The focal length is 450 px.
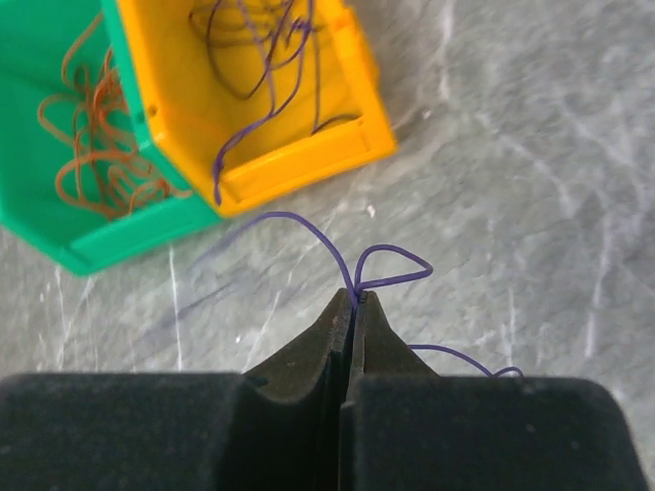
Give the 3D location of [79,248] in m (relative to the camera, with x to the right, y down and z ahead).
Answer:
(-0.163, 0.002, 0.311)

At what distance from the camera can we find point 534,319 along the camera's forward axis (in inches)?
9.93

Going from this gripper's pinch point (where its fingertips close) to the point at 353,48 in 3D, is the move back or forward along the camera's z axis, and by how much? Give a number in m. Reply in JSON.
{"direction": "forward", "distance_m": 0.070}

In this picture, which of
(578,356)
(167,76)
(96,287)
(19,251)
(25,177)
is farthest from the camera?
(19,251)

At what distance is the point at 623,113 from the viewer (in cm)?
24.1

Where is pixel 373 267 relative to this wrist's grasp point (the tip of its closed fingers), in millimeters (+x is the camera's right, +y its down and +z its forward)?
(20, -4, 139)

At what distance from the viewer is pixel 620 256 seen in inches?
9.37

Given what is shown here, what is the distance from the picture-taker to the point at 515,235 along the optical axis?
0.258 meters

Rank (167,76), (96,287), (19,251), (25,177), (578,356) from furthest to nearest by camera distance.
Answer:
(19,251) > (96,287) > (25,177) > (167,76) > (578,356)

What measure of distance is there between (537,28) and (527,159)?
82mm

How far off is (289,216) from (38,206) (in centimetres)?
16.1

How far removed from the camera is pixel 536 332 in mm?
252

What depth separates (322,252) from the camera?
0.984 feet

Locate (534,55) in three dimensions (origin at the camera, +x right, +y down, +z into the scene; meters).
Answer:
(0.127, -0.117, 0.259)

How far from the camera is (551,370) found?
24.8 cm

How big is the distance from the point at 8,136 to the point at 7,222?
0.191 ft

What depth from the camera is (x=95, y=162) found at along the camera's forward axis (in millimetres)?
357

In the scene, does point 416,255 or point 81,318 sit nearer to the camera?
point 416,255

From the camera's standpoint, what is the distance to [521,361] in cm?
25.4

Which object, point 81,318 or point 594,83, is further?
point 81,318

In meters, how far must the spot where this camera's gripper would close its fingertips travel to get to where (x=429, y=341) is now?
0.141

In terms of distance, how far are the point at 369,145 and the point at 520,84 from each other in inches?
4.07

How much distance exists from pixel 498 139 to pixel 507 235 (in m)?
0.060

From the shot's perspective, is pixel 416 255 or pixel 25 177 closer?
pixel 416 255

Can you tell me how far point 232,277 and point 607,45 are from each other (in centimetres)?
28.2

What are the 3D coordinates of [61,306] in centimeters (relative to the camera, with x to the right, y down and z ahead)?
(-20.9, 4.8, 37.3)

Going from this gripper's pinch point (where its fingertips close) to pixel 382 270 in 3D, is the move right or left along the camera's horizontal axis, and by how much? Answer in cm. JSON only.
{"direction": "right", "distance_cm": 2.6}
